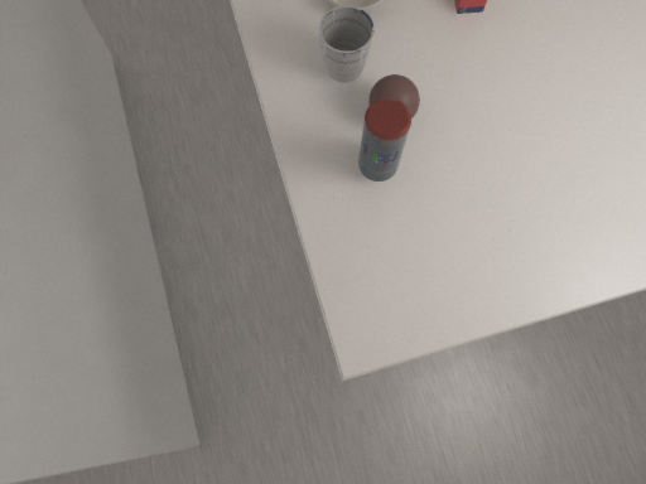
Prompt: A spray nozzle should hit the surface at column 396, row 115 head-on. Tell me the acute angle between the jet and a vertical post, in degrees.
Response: 0 degrees.

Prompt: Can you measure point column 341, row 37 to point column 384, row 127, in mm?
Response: 223 millimeters.

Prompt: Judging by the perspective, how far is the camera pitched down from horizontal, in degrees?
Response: 74 degrees.

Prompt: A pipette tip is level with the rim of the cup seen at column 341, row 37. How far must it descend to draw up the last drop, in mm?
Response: 79 millimeters.

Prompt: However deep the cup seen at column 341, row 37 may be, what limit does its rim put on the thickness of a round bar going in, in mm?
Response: 65 millimeters.

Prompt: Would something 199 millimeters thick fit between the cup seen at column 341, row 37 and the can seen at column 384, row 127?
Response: Nope.

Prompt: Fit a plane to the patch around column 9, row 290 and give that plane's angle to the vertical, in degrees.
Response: 0 degrees.

